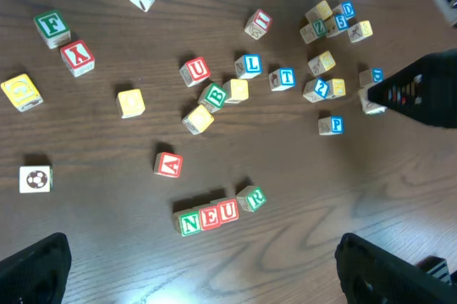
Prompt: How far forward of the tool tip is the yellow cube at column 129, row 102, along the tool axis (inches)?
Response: About 11.1 in.

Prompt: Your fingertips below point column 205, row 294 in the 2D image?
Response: No.

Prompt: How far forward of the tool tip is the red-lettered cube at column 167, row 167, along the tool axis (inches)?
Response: About 10.1 in.

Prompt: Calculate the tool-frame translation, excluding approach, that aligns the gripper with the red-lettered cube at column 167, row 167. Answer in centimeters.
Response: Left by 4.4 cm / down by 11.1 cm.

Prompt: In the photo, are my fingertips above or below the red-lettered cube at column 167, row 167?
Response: Below.

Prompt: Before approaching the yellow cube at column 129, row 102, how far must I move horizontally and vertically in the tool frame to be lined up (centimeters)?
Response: Left by 9.3 cm / down by 2.8 cm.

